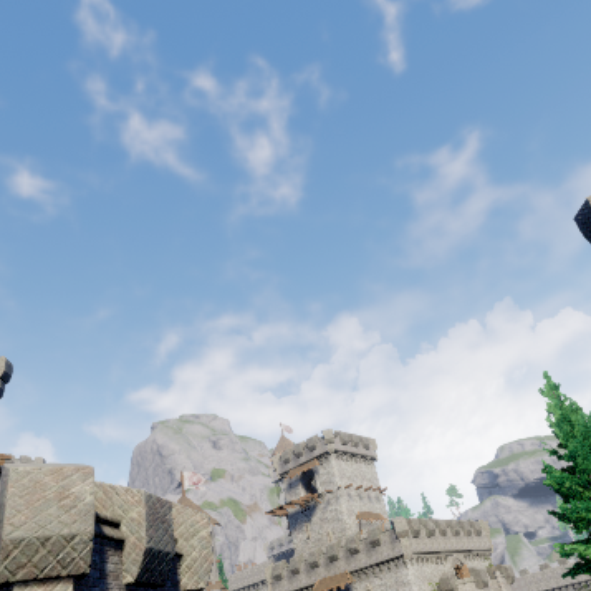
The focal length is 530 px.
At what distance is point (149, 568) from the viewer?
35.2 feet

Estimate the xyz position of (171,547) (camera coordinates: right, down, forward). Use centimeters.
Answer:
(-273, 570, 1161)

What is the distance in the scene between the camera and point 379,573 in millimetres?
53120

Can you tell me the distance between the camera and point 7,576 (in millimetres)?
8271

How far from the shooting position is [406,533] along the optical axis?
2064 inches

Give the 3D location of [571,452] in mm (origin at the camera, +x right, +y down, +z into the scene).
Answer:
(10599, 6073, 19043)

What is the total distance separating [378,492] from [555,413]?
56798mm

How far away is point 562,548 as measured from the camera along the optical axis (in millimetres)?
18819

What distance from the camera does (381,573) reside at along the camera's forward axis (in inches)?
2082

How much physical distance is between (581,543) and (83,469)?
1745 cm

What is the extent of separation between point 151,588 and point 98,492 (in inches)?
94.2

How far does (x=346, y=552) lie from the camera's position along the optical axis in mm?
56344

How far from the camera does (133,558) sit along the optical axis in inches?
415

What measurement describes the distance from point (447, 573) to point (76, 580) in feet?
176

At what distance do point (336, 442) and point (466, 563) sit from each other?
22.0 metres

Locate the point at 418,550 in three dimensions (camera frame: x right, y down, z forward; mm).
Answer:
(13087, 27122, 52862)

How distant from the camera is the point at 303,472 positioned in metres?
70.5
